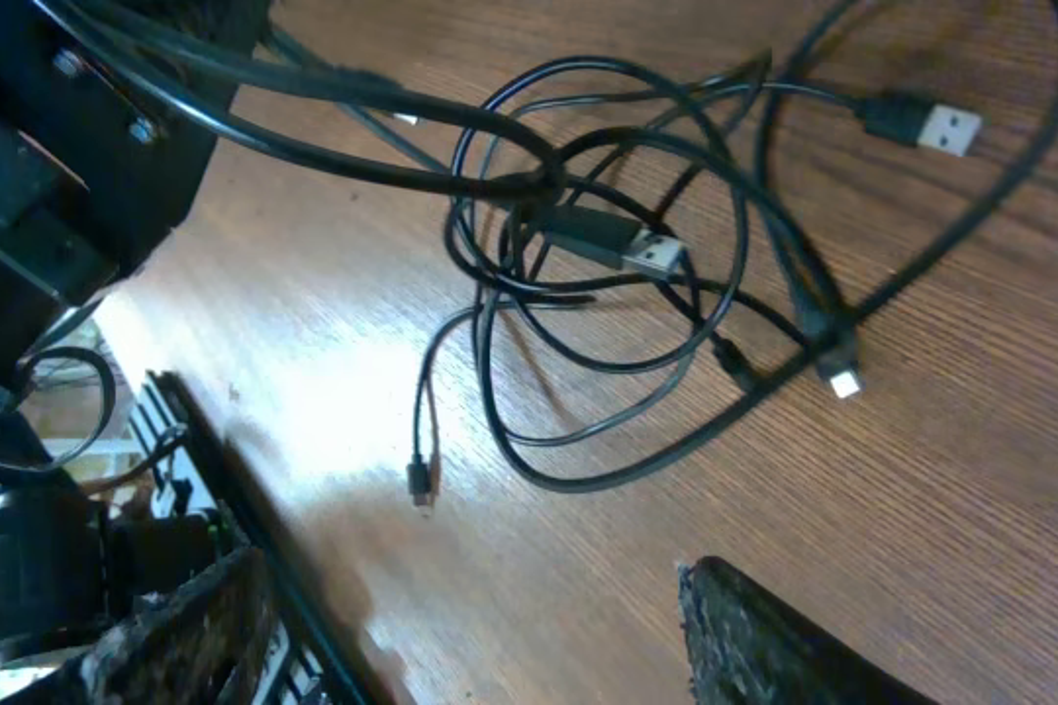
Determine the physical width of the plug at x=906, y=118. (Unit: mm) 16 millimetres
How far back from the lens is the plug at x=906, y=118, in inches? 8.0 inches
